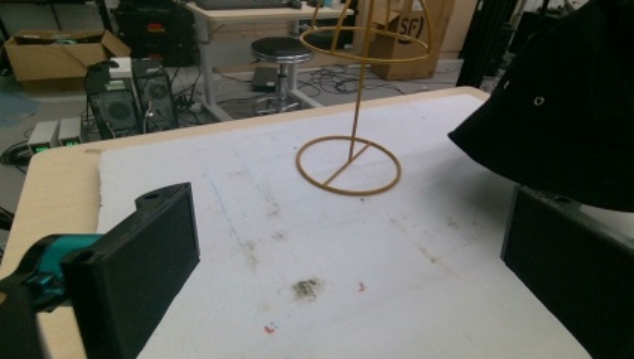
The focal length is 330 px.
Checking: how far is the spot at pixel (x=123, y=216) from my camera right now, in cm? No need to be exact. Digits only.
38
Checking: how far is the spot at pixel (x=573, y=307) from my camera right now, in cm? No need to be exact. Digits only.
7
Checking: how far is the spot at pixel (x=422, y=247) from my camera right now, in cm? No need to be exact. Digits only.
37
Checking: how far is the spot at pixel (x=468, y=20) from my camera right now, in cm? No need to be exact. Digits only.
320
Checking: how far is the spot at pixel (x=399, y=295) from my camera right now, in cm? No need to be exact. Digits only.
32
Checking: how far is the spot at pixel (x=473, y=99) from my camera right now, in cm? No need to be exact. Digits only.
77
